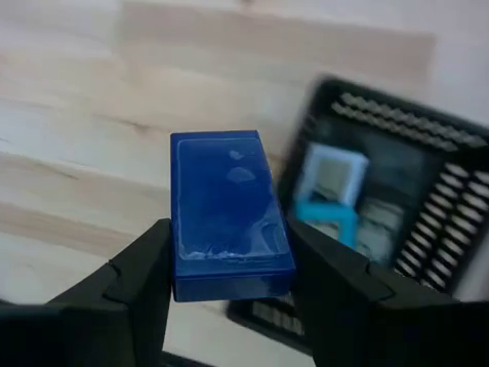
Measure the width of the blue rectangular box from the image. 3 cm.
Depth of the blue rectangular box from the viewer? 9 cm.
